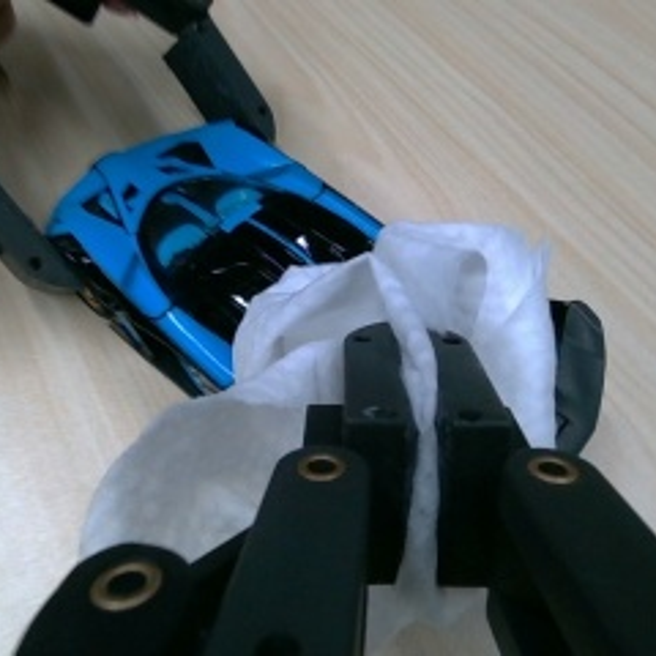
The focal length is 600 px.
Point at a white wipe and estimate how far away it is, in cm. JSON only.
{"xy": [449, 277], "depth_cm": 11.1}
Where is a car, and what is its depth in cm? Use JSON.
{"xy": [195, 211], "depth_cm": 15.5}
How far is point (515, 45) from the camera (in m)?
0.248
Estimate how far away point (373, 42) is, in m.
0.243
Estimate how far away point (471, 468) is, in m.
0.073
